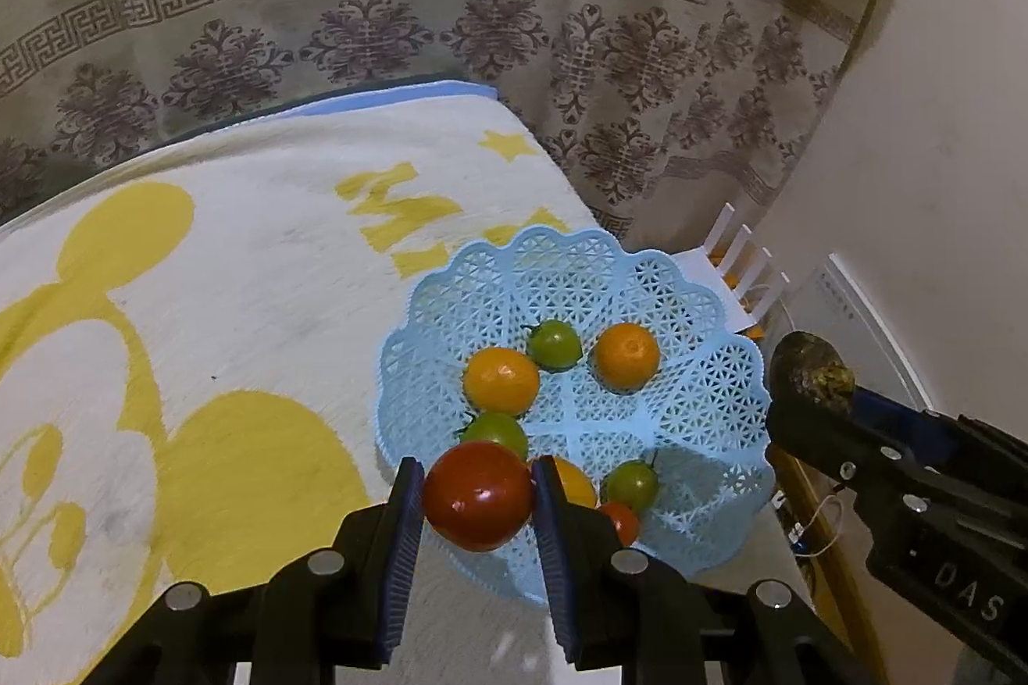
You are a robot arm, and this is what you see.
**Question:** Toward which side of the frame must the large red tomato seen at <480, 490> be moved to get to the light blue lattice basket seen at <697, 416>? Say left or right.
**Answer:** Right

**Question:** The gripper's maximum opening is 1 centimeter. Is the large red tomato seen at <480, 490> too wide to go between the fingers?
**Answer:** Yes

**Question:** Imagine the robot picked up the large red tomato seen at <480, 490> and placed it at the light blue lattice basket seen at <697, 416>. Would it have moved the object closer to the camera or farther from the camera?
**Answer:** Farther

